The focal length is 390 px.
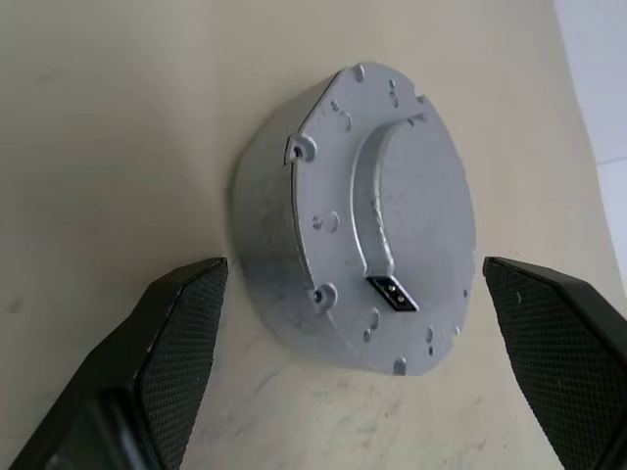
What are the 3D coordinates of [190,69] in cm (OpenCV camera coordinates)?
(-3.4, -4.7, 10.5)

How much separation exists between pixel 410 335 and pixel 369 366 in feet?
0.062

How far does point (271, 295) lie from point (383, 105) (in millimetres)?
68

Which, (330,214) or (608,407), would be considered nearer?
(608,407)

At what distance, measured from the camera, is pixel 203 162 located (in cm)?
10.5

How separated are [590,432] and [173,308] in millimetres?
75

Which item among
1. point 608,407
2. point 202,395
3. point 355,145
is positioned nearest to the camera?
point 608,407

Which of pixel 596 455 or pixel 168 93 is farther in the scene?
pixel 168 93

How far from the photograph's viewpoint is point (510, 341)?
0.090 metres

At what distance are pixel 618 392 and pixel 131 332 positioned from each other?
3.19 inches

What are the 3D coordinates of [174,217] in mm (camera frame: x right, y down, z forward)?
(-35, -5, 98)

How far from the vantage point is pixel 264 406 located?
10.8cm

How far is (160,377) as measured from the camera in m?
0.062

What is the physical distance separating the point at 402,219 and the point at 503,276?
0.030 m

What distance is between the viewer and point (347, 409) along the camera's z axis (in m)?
0.132

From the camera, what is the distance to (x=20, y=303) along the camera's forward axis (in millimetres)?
75

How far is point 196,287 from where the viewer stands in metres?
0.079

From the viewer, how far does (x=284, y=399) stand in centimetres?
11.4

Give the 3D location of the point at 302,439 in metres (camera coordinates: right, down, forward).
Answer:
(-0.003, 0.062, 0.116)

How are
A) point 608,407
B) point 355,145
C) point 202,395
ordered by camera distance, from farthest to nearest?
point 355,145
point 202,395
point 608,407

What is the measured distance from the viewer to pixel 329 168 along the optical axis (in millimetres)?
96

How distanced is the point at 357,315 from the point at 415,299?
0.023 m

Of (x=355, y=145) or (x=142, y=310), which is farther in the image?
(x=355, y=145)
